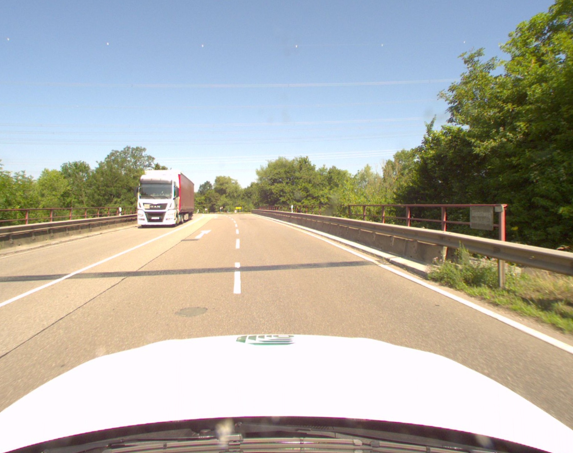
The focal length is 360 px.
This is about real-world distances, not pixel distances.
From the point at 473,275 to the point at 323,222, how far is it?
1156 cm

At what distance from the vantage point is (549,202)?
28.4 ft

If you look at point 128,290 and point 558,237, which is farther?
point 558,237

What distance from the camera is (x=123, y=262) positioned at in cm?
918

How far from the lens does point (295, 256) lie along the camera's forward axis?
9969 millimetres

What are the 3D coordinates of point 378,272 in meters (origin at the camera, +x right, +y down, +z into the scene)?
(1.91, 0.94, 7.81)

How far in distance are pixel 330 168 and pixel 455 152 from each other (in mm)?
56201

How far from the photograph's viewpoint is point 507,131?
402 inches

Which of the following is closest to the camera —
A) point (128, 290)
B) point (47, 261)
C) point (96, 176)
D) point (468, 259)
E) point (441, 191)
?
point (128, 290)

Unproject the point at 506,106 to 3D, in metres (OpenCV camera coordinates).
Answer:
(6.56, -3.60, 10.98)

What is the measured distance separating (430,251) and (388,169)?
57.7 meters

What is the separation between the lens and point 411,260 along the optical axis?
8.51 m

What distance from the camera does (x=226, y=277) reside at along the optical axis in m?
7.30

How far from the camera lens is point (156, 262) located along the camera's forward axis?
29.9ft

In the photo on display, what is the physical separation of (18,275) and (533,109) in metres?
12.6

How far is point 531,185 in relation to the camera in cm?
915

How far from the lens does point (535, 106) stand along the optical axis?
9.16m

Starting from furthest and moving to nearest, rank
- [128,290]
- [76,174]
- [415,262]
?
[76,174]
[415,262]
[128,290]

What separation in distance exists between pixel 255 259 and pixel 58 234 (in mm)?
10493

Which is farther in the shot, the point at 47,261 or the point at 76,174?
the point at 76,174

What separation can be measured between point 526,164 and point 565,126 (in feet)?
3.61

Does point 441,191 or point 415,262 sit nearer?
point 415,262

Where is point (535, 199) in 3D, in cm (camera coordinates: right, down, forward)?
(572, -64, 869)
